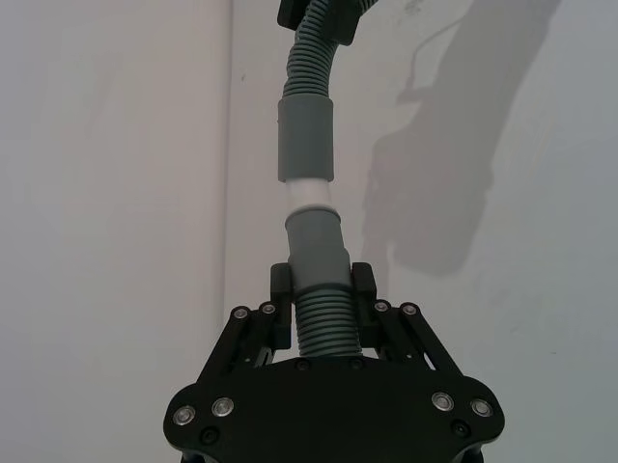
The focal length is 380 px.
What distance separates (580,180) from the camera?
187 mm

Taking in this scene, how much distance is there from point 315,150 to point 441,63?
166 millimetres

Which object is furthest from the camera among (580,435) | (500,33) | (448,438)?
(500,33)

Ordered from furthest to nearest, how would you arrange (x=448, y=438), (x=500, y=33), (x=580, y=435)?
(x=500, y=33) > (x=580, y=435) > (x=448, y=438)

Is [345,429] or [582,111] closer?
[345,429]

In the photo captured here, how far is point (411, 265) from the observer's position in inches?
9.10

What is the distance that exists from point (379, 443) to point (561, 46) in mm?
242

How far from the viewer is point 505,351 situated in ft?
0.596

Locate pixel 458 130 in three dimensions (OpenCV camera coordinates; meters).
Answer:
(0.097, -0.066, 0.244)

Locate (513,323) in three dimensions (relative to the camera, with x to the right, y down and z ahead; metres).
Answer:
(0.100, 0.044, 0.184)

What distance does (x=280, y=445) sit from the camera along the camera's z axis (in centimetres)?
9.3

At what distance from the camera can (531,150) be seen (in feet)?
0.688

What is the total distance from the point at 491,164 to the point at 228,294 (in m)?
0.240

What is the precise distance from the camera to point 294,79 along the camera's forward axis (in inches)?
6.87

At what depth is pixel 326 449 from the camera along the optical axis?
0.093m

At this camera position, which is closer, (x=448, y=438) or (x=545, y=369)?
(x=448, y=438)

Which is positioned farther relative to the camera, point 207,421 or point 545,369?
point 545,369

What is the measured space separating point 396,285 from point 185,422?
161 millimetres

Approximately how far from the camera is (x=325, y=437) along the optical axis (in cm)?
9.6

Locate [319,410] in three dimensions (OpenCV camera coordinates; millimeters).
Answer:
(3, 48, 102)

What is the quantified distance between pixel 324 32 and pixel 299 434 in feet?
0.543

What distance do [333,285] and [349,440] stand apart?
0.201 feet

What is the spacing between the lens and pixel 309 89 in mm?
173
